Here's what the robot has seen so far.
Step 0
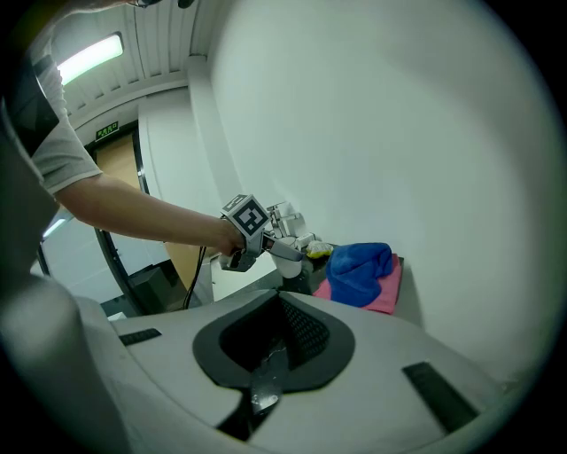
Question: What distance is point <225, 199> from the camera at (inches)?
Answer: 38.6 inches

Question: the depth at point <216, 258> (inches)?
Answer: 26.1 inches

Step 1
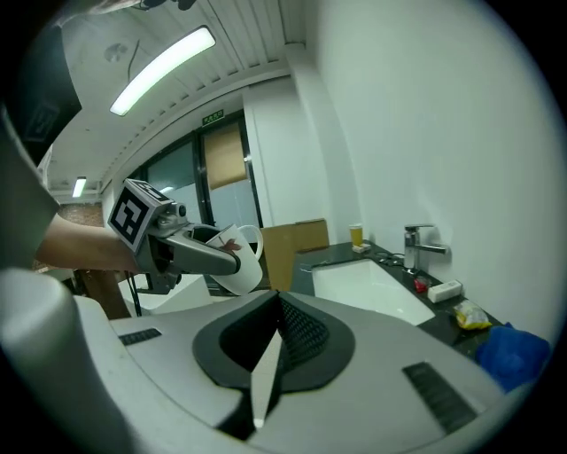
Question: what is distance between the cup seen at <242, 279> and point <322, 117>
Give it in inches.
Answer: 44.0 inches

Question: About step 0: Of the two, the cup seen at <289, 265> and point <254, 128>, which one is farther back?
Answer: point <254, 128>

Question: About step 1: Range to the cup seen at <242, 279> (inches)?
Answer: 6.3 inches

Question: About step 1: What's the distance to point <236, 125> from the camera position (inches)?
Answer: 61.0 inches

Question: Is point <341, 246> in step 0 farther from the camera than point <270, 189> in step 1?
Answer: no

